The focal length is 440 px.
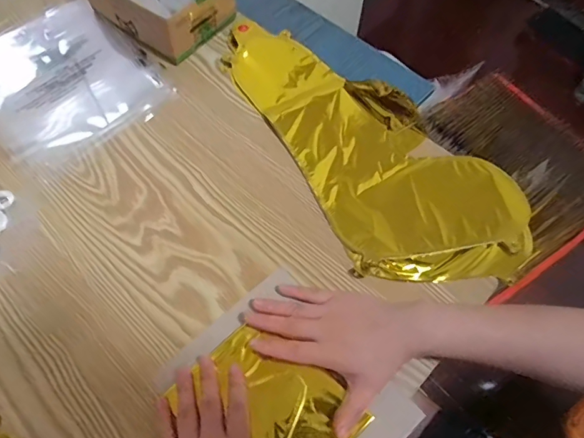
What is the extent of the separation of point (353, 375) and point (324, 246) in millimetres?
140

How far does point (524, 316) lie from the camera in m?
0.40

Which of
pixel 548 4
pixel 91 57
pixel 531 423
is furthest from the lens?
pixel 548 4

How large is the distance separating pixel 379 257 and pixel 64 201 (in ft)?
1.18

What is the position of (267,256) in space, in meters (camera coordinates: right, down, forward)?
(-0.027, 0.040, 0.470)

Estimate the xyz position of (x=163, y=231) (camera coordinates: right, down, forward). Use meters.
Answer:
(-0.141, 0.014, 0.480)

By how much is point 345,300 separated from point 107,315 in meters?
0.24

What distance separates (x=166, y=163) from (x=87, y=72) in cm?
19.2

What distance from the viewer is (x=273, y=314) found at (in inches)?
16.85

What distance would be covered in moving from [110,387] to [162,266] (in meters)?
0.12

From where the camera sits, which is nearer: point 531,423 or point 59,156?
point 59,156

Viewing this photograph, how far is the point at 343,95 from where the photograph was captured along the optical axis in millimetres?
574

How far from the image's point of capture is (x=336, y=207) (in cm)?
49.6

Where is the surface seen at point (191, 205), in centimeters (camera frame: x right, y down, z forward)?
(-11.5, -1.5, 49.7)

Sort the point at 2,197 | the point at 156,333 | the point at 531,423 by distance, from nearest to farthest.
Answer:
the point at 156,333, the point at 2,197, the point at 531,423

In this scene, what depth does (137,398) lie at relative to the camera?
1.311 feet

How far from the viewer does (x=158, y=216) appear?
1.601 ft

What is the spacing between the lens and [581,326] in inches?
15.09

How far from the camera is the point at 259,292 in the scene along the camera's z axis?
0.45 metres

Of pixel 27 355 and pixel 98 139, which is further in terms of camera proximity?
pixel 98 139

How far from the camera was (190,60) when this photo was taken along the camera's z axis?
609 millimetres

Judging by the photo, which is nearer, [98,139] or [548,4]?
[98,139]

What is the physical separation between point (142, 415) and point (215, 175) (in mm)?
266
